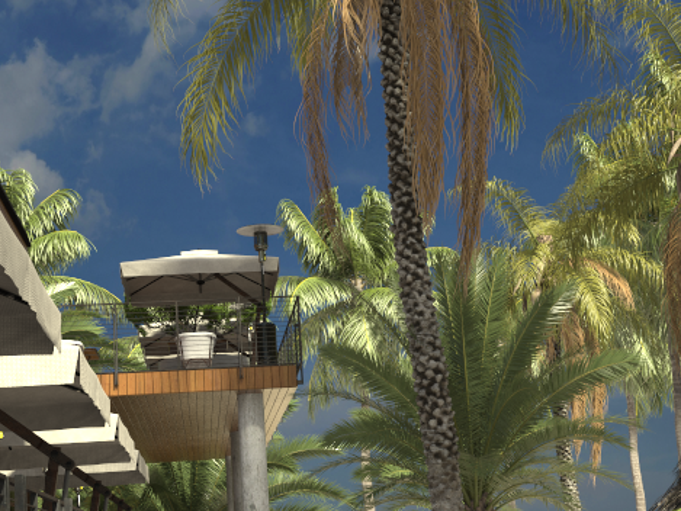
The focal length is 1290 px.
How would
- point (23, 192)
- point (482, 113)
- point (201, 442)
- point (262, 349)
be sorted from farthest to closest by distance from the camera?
point (23, 192) → point (201, 442) → point (262, 349) → point (482, 113)

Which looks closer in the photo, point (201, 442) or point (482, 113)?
point (482, 113)

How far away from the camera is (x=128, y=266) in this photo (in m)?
19.5

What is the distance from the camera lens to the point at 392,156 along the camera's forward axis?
1552 centimetres

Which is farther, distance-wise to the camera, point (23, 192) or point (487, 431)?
point (23, 192)

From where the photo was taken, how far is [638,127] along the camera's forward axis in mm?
16650

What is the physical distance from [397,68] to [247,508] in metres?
6.58

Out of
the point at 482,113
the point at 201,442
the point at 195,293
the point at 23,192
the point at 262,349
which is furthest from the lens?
the point at 23,192

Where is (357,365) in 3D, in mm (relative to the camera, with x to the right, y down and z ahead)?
(239, 1486, 17373)

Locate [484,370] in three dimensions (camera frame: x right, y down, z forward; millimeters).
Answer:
(1909, 1533, 16980)

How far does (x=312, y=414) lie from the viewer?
46693mm

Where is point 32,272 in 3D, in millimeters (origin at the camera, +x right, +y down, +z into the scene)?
(-1251, 70, 5279)

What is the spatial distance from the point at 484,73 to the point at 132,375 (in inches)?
256

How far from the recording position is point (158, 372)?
17.9 meters

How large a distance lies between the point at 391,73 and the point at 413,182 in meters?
1.91

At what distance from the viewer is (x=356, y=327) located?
46.0 m

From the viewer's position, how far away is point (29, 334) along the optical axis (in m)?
6.29

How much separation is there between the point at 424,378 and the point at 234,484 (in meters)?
9.26

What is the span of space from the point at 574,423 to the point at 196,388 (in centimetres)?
520

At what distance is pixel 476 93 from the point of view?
15134mm

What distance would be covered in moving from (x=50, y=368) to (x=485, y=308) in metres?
10.2

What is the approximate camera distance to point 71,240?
1605 inches
